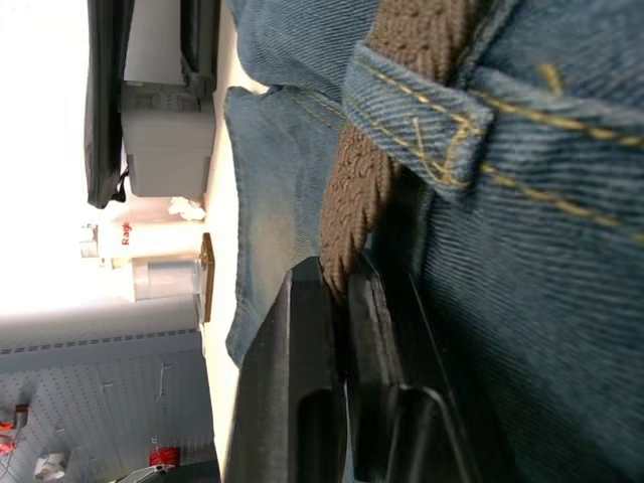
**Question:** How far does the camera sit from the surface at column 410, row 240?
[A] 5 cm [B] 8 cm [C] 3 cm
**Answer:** [B]

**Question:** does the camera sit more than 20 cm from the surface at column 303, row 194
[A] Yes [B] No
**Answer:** [B]

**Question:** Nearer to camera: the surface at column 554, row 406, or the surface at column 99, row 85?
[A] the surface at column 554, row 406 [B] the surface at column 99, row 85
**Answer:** [A]

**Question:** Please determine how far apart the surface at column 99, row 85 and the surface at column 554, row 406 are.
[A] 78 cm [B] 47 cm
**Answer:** [B]

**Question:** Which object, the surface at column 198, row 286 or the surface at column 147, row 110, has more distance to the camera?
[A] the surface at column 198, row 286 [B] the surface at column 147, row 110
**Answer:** [A]

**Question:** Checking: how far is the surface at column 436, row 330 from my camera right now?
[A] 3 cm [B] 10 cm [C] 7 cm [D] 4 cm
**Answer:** [C]

